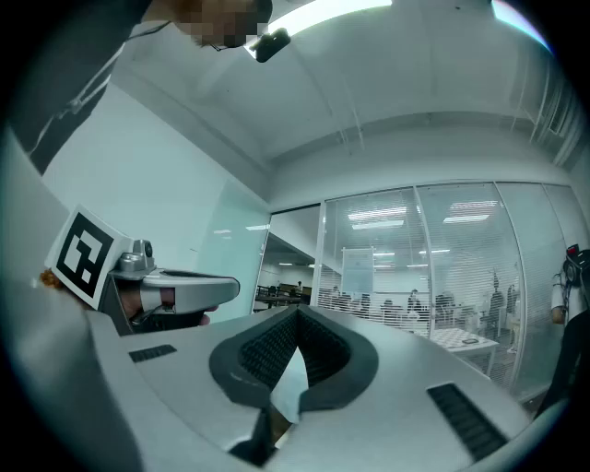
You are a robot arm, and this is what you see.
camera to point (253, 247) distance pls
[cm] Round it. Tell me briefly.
From the lens, point (253, 247) is about 192 centimeters away.
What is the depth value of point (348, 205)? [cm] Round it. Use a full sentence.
Seen from the camera, point (348, 205) lies at a depth of 158 centimeters.
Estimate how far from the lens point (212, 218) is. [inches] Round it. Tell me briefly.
The camera is separated from point (212, 218) by 57 inches.
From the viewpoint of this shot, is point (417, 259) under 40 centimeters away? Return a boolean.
False
